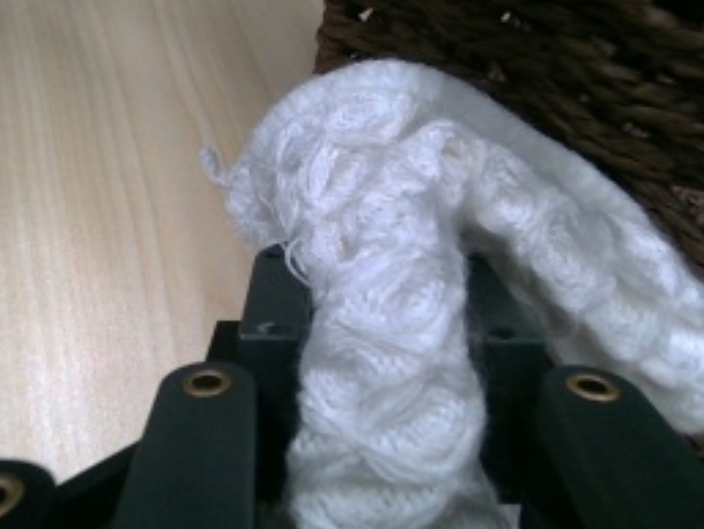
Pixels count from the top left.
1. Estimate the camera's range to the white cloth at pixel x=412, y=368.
72 millimeters
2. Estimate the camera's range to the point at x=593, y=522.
55 millimeters
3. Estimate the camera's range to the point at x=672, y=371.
83 millimeters
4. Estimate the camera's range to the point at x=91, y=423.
134 millimeters
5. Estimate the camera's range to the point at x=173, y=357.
144 millimeters
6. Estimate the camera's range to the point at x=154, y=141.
176 millimeters
